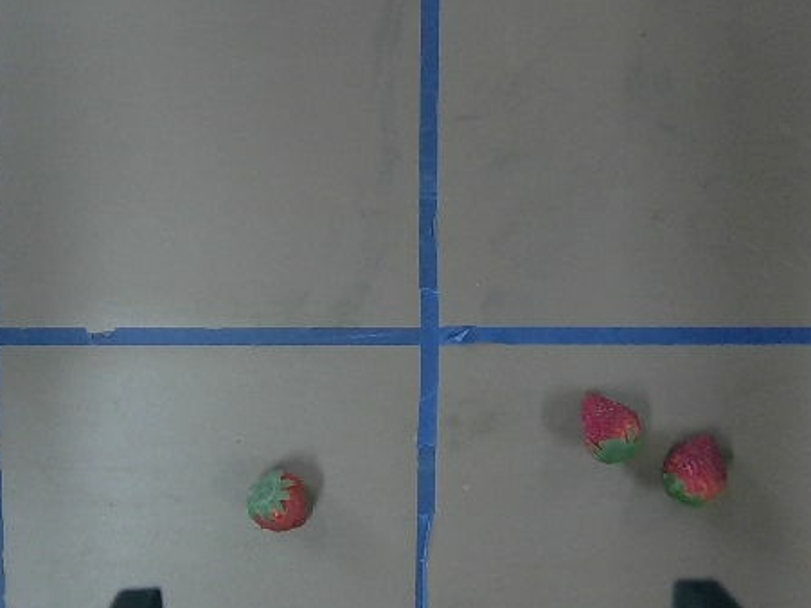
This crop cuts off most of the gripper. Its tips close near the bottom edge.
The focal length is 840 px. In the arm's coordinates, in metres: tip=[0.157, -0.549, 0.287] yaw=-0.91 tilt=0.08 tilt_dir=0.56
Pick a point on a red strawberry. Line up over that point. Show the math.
Red strawberry: at (612, 427)
Going straight down, the gripper lands at: (374, 392)
Gap right in the image: about 0.123 m
Gap up in the image: about -0.017 m
Image right, in the arm's axes = (cos(yaw), sin(yaw)) = (cos(-0.91), sin(-0.91)) = (0.614, -0.790)
Image up, in the arm's axes = (-sin(yaw), cos(yaw)) = (0.790, 0.614)
Move = gap right * image right + gap up * image up = 0.123 * (0.614, -0.790) + (-0.017) * (0.790, 0.614) = (0.062, -0.108) m
Goal = tip + move = (0.157, -0.549) + (0.062, -0.108) = (0.219, -0.657) m
Distance to move = sqrt(0.062^2 + (-0.108)^2) = 0.125 m
Lined up before the move (within 0.02 m)? 0.125 >= 0.02, so no
